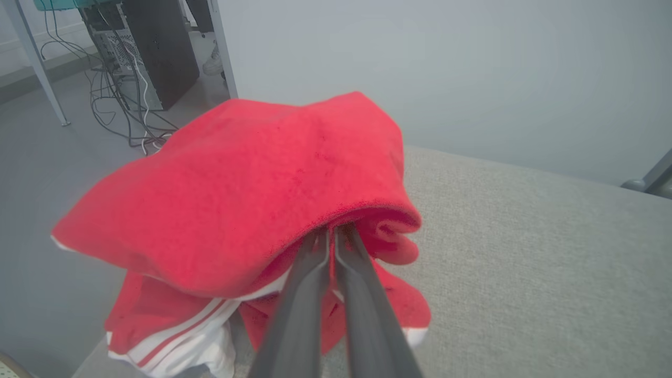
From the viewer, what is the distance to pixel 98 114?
1.139 m

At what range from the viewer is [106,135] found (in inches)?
40.28

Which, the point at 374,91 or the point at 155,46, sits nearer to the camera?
the point at 374,91

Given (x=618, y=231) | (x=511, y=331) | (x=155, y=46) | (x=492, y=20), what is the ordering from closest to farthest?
1. (x=511, y=331)
2. (x=618, y=231)
3. (x=492, y=20)
4. (x=155, y=46)

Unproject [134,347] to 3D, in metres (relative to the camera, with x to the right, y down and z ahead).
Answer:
(-0.107, 0.078, 0.130)

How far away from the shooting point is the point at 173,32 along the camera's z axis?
1081 millimetres

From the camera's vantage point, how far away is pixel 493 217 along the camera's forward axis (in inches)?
10.38

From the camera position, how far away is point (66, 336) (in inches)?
19.79

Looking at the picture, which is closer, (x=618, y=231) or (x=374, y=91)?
(x=618, y=231)

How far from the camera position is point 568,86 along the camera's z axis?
0.467m

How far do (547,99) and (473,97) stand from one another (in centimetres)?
13.5

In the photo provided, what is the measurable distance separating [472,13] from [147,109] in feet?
3.855

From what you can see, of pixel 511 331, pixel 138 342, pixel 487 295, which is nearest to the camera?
pixel 138 342

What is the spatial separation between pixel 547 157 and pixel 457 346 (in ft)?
1.913

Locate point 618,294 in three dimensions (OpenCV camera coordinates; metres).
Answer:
(0.230, 0.078, 0.197)

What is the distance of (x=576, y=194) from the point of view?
0.302 metres

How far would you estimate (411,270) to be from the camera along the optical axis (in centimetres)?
21.4

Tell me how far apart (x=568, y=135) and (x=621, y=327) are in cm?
49.5

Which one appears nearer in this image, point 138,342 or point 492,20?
point 138,342

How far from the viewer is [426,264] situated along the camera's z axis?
0.219 meters

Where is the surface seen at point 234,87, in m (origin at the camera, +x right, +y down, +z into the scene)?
(-0.265, -0.290, 0.667)

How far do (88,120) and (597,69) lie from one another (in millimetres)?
1708

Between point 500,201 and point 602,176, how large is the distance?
1.613 feet
